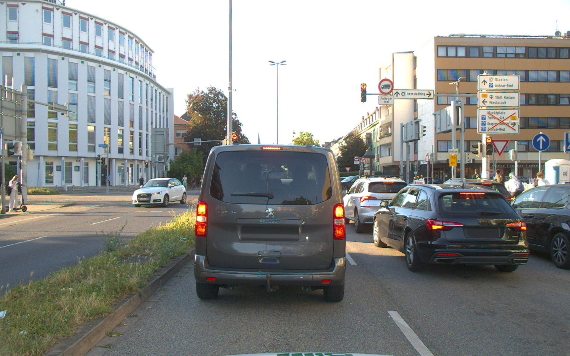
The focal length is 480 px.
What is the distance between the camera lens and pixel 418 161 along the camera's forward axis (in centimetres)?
6449

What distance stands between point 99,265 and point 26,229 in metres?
9.64

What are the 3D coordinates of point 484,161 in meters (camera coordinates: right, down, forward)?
(24.41, -1.66, 59.96)

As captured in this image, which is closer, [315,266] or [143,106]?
[315,266]

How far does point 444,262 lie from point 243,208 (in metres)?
3.57

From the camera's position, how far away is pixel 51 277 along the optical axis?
7300mm

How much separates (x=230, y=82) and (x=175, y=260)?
14.2 meters

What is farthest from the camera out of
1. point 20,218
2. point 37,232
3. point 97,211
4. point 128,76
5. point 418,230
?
point 128,76

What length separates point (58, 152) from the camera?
5761 cm

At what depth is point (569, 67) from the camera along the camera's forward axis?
2396 inches

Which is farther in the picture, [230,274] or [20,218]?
[20,218]

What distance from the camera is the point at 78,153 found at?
2337 inches

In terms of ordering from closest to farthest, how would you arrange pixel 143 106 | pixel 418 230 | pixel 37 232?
pixel 418 230, pixel 37 232, pixel 143 106

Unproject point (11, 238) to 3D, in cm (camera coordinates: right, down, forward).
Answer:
(-748, 163, 1290)

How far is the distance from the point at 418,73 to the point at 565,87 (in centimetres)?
1824

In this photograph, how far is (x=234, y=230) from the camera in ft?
18.0

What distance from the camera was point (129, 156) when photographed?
66.9 meters

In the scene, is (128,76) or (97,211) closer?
(97,211)

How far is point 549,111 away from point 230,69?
174 feet

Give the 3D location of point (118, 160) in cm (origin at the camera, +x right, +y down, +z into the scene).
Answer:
(-2385, -193, 6680)

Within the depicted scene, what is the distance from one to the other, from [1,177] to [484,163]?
5707 cm

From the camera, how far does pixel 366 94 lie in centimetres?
2212

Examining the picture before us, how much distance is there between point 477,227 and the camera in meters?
7.31
